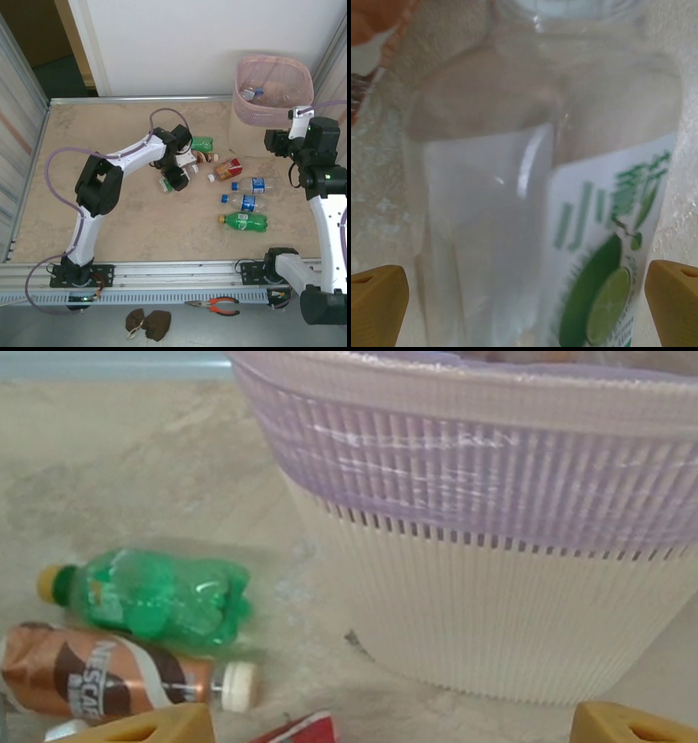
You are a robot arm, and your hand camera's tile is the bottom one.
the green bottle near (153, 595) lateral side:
Left.
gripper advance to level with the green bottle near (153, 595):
28 centimetres.
